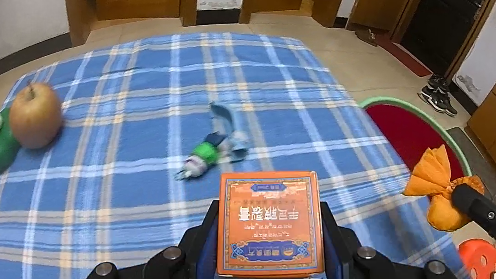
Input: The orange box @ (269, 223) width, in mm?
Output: 44 mm
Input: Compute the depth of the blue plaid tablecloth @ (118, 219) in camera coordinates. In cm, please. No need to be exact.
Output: 16 cm
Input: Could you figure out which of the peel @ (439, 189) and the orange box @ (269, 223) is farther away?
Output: The peel
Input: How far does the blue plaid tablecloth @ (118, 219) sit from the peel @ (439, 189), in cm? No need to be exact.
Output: 25 cm
